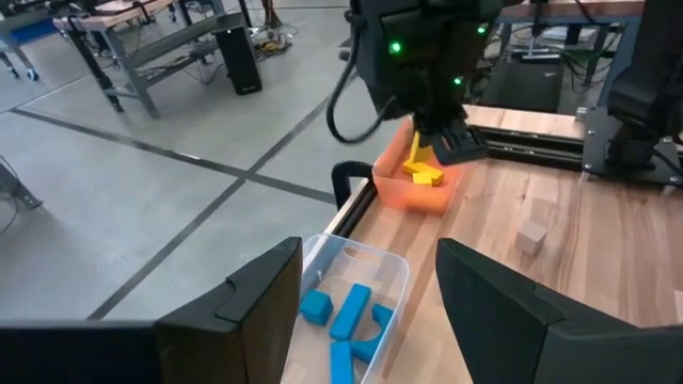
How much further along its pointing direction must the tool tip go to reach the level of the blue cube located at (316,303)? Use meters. 0.263 meters
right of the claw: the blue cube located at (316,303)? no
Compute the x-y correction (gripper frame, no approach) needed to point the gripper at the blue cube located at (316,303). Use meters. 0.045 meters left and 0.219 meters down
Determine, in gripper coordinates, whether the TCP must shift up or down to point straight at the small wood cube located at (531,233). down
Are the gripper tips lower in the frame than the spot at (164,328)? no
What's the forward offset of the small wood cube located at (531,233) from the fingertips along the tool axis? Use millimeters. 327 millimeters
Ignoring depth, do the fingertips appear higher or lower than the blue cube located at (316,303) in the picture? higher
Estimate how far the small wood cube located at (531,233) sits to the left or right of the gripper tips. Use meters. 0.245 meters right
